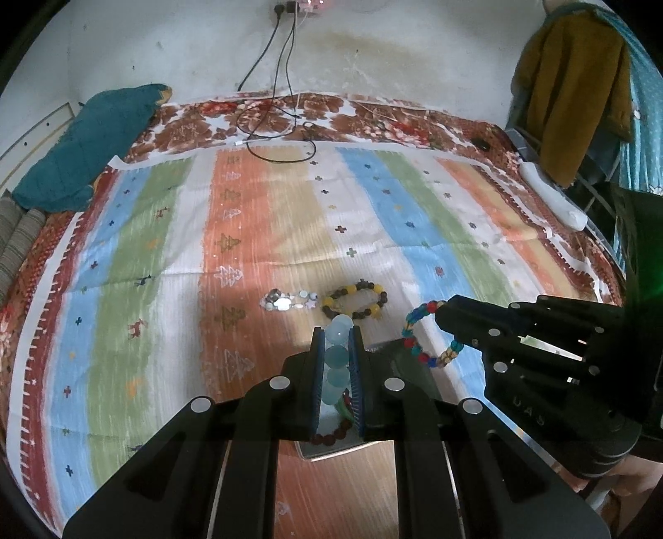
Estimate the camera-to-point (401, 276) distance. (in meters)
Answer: 0.384 m
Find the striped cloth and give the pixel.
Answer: (249, 232)
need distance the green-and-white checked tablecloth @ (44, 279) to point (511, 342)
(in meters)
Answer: The camera can't see the green-and-white checked tablecloth from here.
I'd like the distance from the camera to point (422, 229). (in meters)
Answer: 0.474 m
